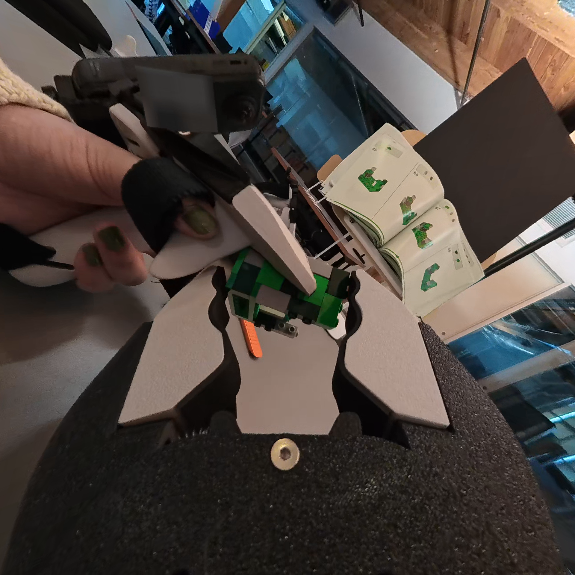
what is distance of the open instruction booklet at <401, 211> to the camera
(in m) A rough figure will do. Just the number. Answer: 0.45
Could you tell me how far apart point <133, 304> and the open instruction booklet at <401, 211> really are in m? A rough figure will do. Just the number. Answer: 0.45
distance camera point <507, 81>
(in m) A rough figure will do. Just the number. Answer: 0.47
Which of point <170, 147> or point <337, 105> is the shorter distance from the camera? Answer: point <170, 147>
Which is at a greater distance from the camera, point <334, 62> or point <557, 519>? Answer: point <334, 62>
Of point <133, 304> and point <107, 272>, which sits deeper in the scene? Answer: point <133, 304>
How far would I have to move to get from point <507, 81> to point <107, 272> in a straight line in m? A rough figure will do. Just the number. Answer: 0.74
